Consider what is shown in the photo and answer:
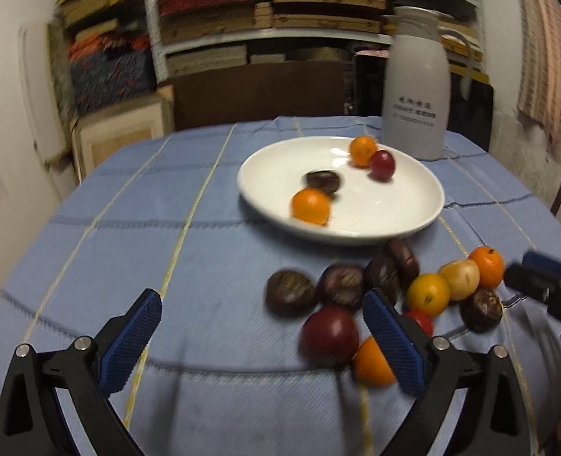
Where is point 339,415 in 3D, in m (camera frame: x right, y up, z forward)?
(0.039, -0.117, 0.120)

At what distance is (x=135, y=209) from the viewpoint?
30.7 centimetres

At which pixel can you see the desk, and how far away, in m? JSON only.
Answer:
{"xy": [105, 240], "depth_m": 0.255}

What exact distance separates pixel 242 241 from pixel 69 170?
56.18 inches

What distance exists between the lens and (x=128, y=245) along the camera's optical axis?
24.9 cm

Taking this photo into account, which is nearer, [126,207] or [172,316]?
[172,316]

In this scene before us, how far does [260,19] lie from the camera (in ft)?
2.693

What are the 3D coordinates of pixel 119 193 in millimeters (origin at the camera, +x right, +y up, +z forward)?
(-265, 56, 345)

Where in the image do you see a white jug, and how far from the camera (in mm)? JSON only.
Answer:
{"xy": [415, 83], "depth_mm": 330}

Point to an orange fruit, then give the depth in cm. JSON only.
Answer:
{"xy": [371, 363], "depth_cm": 12.4}

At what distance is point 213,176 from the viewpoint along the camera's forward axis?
0.368m

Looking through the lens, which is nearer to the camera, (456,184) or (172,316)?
(172,316)

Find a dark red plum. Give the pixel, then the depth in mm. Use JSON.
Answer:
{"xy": [329, 336], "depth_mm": 134}

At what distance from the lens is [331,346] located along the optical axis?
0.433ft

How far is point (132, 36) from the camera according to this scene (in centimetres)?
106.2

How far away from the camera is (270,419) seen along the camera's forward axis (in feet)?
0.393

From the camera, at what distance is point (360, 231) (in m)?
0.244

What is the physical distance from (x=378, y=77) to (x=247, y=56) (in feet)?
2.095

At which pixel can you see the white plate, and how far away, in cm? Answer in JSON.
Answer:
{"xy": [266, 171], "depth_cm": 33.2}

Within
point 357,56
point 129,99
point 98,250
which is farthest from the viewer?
point 129,99

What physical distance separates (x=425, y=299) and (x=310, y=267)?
0.105 meters

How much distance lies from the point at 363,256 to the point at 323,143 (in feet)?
0.758
